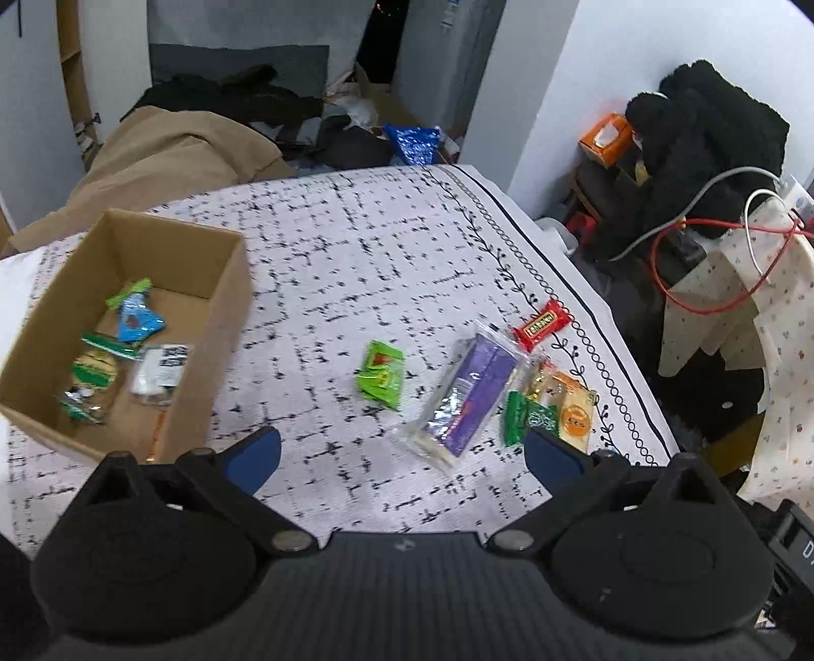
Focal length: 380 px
Must the orange cracker pack near [573, 410] go left or right to be in the horizontal centre of the picture?
left
Camera-relative depth: does the purple bar near [466, 394] move closer or farther to get to the tan garment near [168, 153]?
farther
width of the lime green packet near [383, 374] more than 8.3 cm? Reply YES or NO.
NO
What horizontal direction, left or right, takes the cardboard box near [232, 285] to the lime green packet near [383, 374] in this picture?
right
The orange cracker pack near [573, 410] is fixed in place; which horizontal direction should the tan garment near [168, 153] be shifted to reach it?
right
Is the purple bar near [466, 394] to the right of the cardboard box near [232, 285] or to the left of it, in the image?
right
To place the cardboard box near [232, 285] at the patterned cloth near [356, 244], which direction across the image would it travel, left or right?
right
